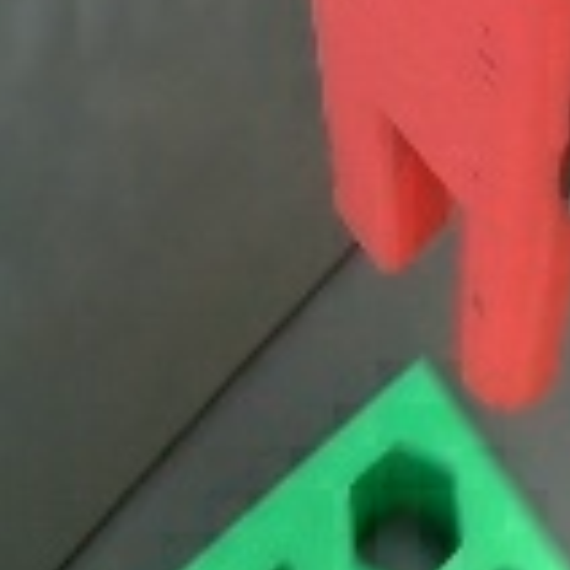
<question>For this image, determine the depth of the point at column 470, row 34. Answer in inches.</question>
<answer>about 4.8 inches</answer>
<question>Depth reading at the point at column 379, row 357? Answer in inches.</question>
<answer>about 18.7 inches</answer>
<question>depth from camera for the point at column 51, row 427
Answer in inches.</question>
<answer>about 17.0 inches</answer>
<question>Which is at less depth: the point at column 314, row 180 or the point at column 529, row 298?</question>
<answer>the point at column 529, row 298</answer>
